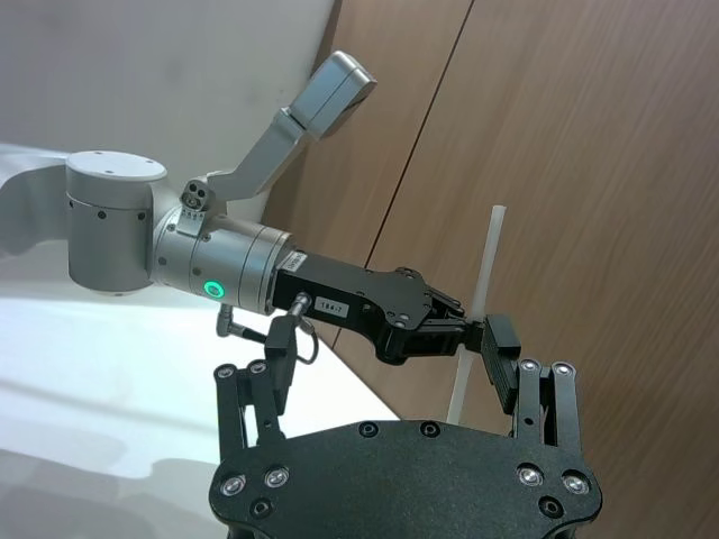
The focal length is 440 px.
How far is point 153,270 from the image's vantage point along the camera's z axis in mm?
286

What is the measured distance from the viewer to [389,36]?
0.873 meters

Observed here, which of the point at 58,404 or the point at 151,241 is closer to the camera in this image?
the point at 151,241

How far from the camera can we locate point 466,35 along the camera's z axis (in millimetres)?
699

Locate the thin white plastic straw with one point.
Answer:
(487, 271)

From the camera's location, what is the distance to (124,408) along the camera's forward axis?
1.619 feet

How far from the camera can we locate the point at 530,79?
592 millimetres

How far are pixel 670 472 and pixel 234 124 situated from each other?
1.028 metres

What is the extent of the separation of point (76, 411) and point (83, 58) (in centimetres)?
69.2

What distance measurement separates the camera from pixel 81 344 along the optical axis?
1.883ft

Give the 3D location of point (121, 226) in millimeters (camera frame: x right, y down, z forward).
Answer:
(-150, -27, 275)

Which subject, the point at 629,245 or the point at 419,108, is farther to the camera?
the point at 419,108

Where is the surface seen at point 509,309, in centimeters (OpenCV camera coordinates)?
(18.5, 5.0, 55.2)

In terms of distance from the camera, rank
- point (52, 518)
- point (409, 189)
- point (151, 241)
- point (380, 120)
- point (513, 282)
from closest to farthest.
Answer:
point (151, 241), point (52, 518), point (513, 282), point (409, 189), point (380, 120)

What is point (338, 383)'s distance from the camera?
2.330ft

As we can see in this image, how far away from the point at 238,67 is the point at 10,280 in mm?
639

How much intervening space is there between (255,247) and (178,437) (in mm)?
314

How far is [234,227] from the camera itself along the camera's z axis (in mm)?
285
